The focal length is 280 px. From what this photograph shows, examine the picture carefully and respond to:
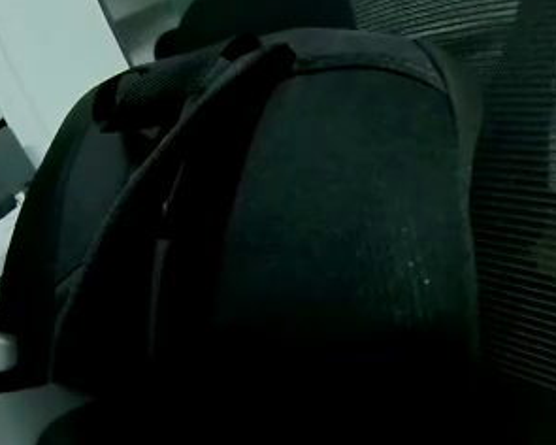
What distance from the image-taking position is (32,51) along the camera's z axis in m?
0.71

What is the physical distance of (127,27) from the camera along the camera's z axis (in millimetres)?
641

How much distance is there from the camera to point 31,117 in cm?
77.3

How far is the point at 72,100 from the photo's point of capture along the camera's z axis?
32.37 inches

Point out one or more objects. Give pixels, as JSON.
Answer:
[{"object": "bag", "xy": [304, 240]}]

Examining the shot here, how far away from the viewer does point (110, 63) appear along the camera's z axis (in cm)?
84.0

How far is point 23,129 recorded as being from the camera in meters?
0.77

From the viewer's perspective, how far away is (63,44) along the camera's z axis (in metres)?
0.75

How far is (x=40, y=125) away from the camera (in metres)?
0.80
